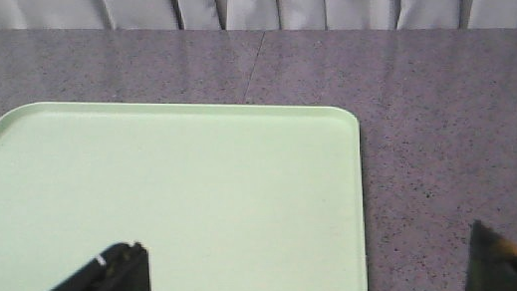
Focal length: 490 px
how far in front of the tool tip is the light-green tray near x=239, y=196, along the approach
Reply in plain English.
The forward offset of the light-green tray from the gripper's fingertips along the gripper's axis is 27.9 centimetres.

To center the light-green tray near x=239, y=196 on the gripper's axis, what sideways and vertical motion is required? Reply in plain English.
To line the gripper up with the light-green tray near x=239, y=196 in its own frame, it should move 5.2 centimetres to the left and 12.3 centimetres down.

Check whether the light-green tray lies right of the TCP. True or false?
False

